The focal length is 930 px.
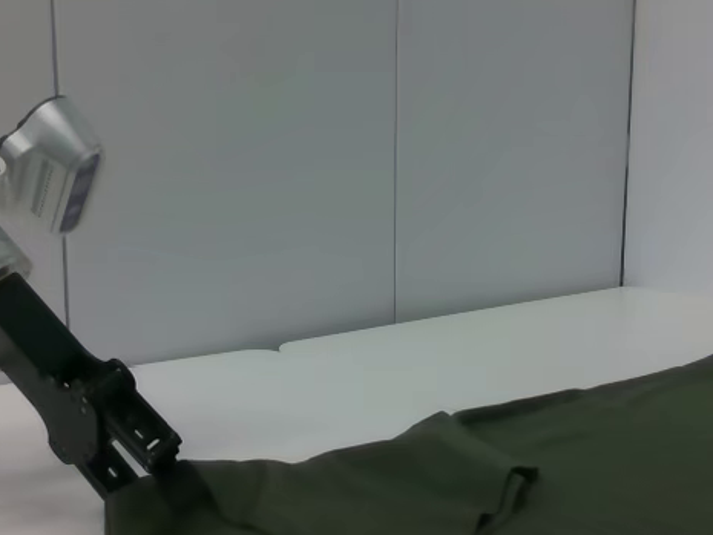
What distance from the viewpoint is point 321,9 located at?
0.97 meters

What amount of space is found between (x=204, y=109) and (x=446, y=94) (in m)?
0.32

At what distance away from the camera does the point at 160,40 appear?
85.9 centimetres

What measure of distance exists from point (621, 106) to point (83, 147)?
0.90m

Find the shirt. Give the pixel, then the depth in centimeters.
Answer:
(560, 491), 55.8 centimeters

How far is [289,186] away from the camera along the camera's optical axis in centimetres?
97.0

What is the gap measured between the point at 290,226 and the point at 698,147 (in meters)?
0.56

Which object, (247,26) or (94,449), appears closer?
(94,449)

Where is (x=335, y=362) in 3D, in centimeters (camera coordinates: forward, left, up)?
(88.8, 2.1, -9.1)

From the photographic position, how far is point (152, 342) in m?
0.89

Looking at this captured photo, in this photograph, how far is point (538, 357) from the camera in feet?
2.97

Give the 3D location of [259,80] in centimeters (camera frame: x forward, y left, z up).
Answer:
(93.2, 9.8, 18.9)

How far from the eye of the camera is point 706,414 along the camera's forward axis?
2.344ft

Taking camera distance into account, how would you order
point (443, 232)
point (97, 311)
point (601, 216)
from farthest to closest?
point (601, 216), point (443, 232), point (97, 311)

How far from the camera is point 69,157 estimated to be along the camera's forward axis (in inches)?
21.60

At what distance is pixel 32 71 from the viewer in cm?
79.0

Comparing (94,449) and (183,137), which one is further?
(183,137)

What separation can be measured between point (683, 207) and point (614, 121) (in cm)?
14.6

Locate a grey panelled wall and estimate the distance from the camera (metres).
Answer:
(361,106), 1.015 metres
